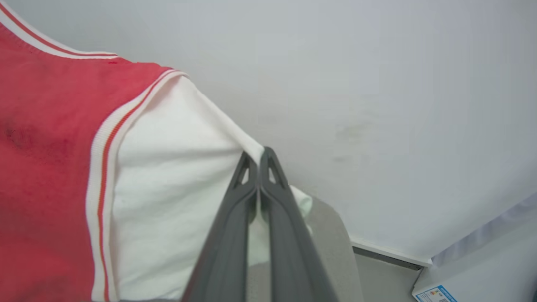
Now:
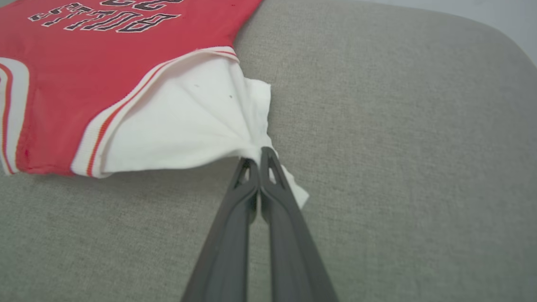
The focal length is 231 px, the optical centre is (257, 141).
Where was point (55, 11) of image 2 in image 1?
out of view
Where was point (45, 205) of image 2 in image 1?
out of view
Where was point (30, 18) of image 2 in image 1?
out of view
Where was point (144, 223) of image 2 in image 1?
out of view
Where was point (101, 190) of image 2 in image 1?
out of view
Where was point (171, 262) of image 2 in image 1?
out of view
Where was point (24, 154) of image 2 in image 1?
out of view
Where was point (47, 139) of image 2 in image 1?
out of view
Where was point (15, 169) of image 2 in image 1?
out of view
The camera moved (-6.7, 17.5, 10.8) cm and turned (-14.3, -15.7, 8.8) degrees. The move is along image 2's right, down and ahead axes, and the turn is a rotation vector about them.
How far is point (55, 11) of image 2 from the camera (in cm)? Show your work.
Same point in image 1: out of view, so can't triangulate
Estimated depth ~ 28.6 cm
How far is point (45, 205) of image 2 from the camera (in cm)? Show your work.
Same point in image 1: out of view, so can't triangulate
Estimated depth ~ 15.3 cm
